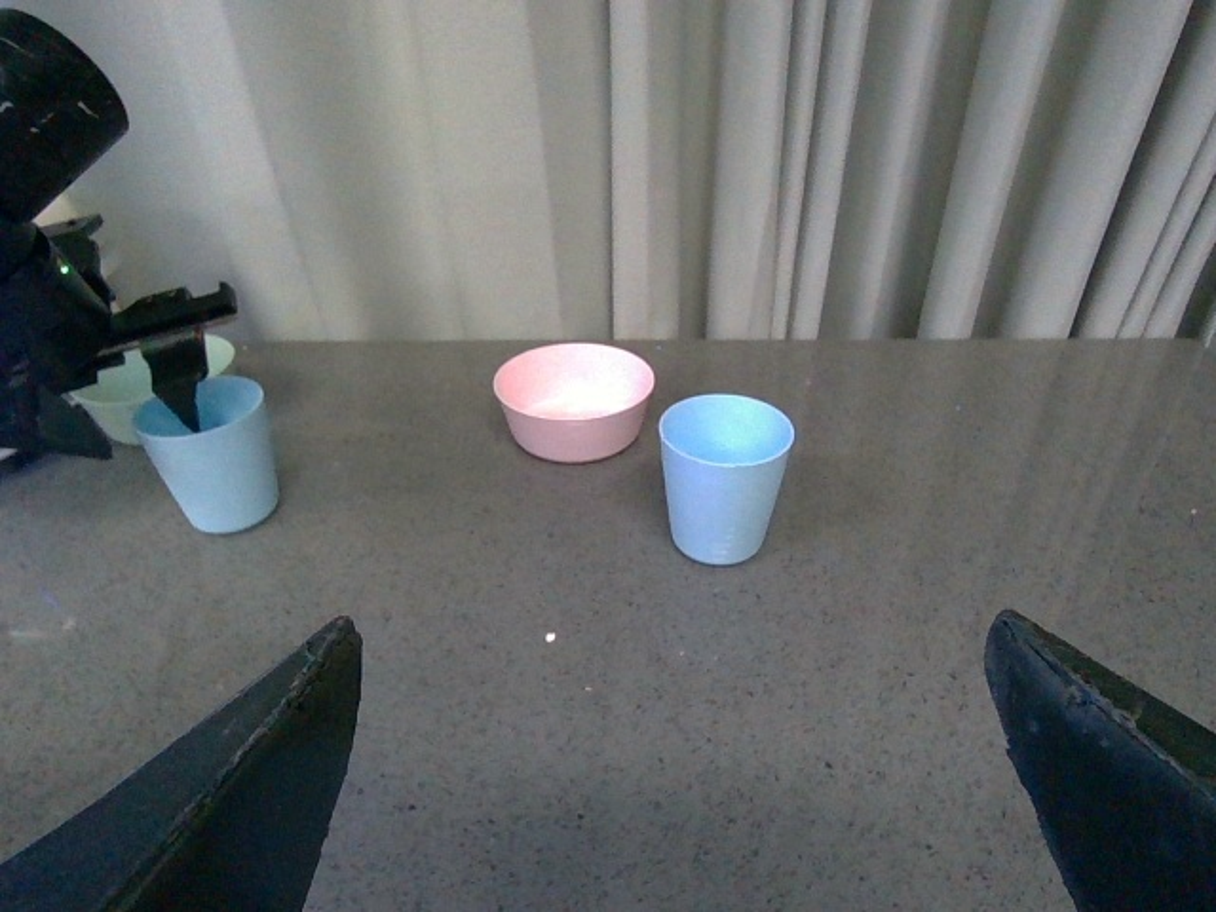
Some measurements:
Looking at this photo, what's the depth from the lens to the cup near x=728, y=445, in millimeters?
Around 478 mm.
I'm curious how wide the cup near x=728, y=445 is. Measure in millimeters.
Around 65 mm.
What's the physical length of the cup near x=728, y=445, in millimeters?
Around 104 mm.
